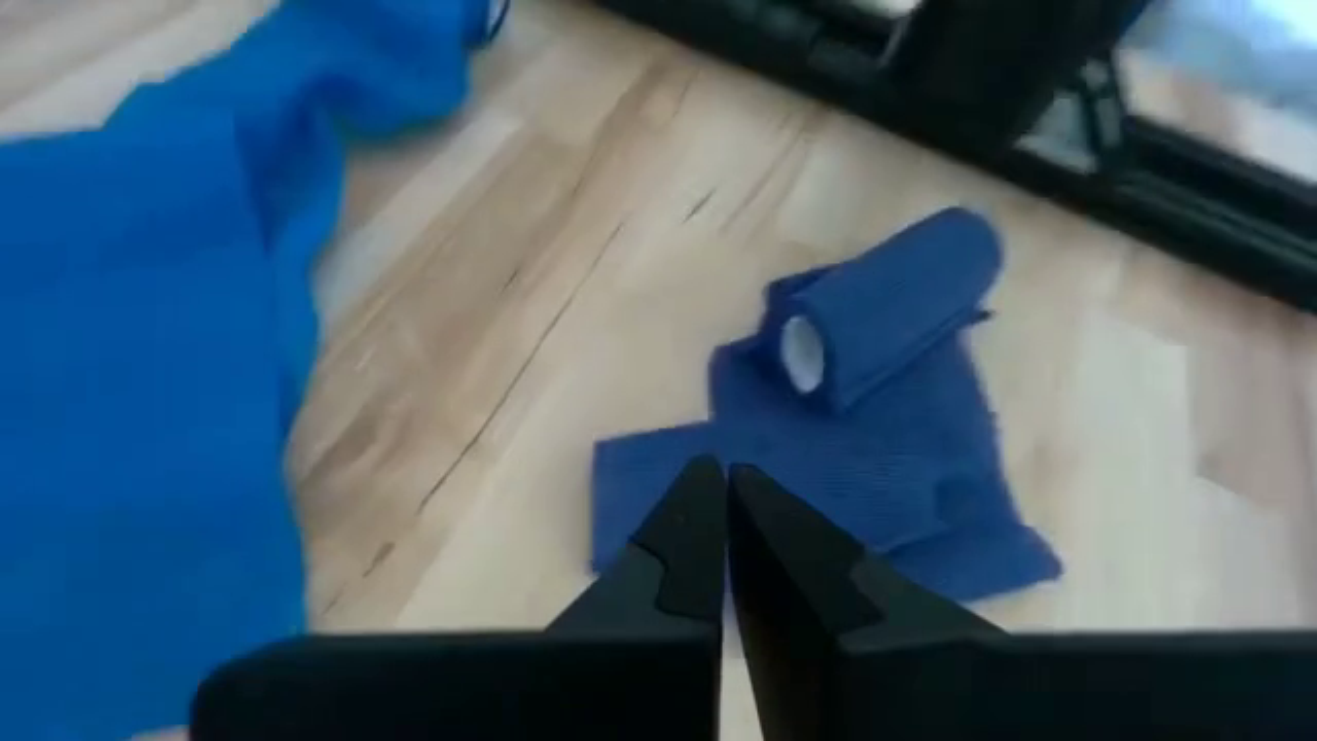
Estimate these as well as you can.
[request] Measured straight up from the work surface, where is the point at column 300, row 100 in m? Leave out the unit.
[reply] 0.026
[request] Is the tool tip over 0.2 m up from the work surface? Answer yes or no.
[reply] no
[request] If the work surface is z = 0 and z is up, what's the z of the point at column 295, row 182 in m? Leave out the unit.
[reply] 0.015
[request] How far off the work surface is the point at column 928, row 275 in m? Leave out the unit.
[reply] 0.028
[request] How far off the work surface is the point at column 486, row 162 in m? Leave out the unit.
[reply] 0.000
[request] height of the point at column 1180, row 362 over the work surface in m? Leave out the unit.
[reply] 0.000
